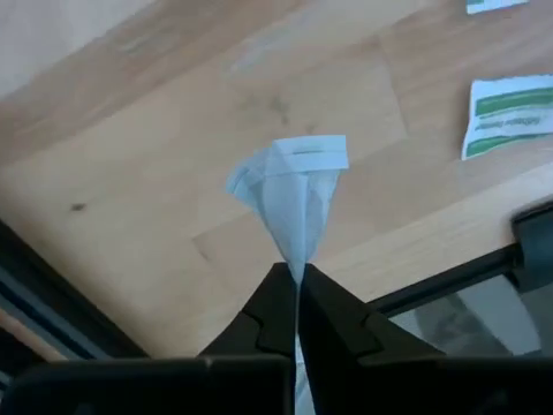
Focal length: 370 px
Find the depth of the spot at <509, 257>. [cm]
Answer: Maybe 20.9 cm.
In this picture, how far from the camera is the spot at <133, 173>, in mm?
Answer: Around 155 mm.
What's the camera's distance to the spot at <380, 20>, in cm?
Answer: I'd say 13.7 cm.
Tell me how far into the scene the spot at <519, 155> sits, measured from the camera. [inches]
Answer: Approximately 6.9 in.
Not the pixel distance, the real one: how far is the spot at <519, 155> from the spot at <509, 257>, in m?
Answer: I get 0.064 m.
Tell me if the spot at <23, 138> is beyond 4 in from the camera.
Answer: Yes.
